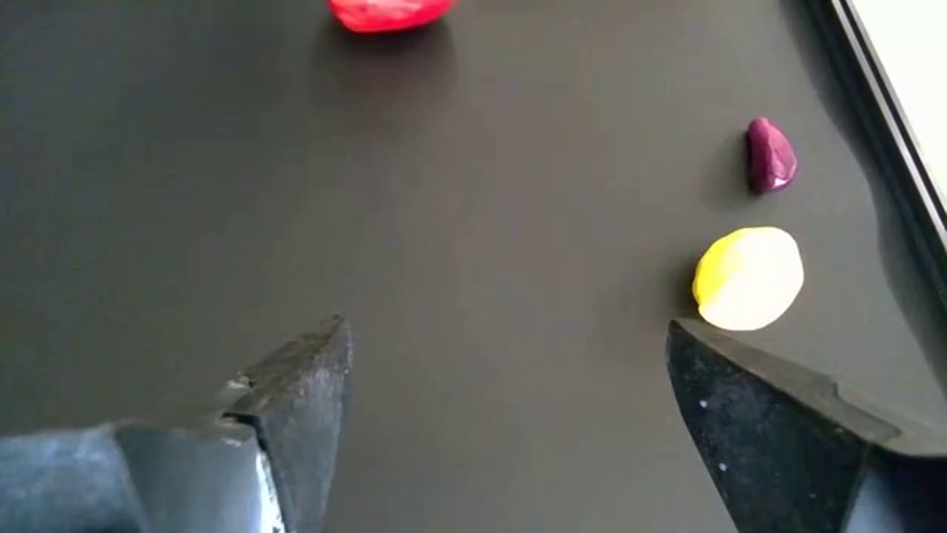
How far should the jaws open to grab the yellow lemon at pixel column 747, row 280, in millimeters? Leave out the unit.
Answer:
56
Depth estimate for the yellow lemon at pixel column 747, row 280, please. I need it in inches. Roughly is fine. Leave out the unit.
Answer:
10
